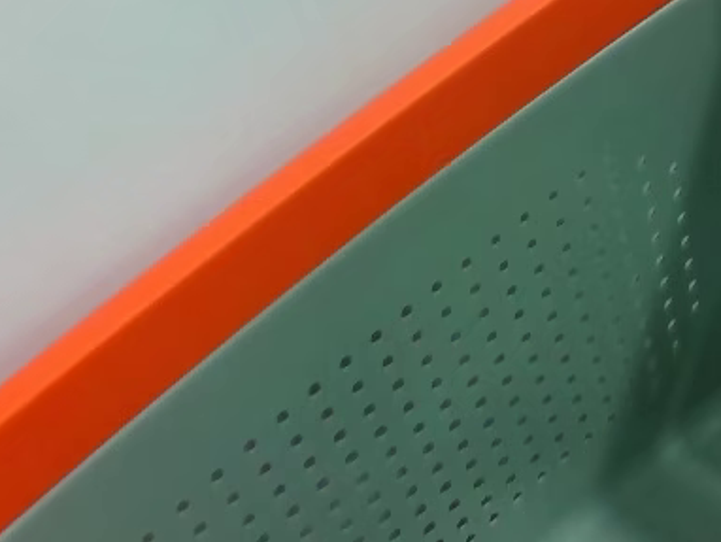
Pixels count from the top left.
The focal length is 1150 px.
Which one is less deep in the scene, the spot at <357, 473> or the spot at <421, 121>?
The spot at <421, 121>
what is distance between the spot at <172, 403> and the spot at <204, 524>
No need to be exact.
~4 centimeters
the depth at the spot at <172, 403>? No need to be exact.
~25 centimeters
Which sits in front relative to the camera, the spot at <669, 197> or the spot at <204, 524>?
The spot at <204, 524>
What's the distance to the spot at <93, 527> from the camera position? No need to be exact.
~25 centimeters
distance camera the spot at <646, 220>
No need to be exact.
~32 centimeters
